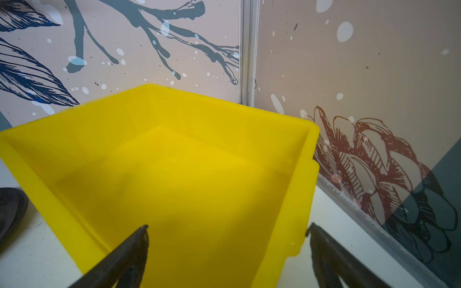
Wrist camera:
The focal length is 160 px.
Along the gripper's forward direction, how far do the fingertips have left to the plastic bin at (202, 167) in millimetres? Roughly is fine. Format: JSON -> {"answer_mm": 176}
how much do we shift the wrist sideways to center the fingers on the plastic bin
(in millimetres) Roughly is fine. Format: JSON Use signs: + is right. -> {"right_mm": -45}
